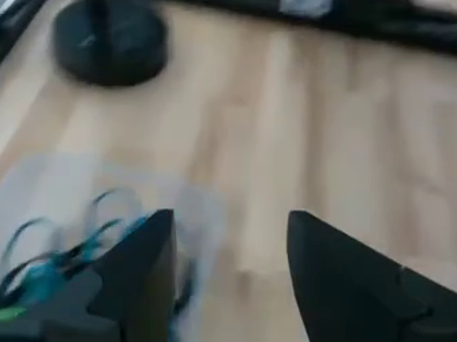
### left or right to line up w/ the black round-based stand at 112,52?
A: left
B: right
A

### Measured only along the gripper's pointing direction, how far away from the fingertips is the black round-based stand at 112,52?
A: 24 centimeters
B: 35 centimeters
B

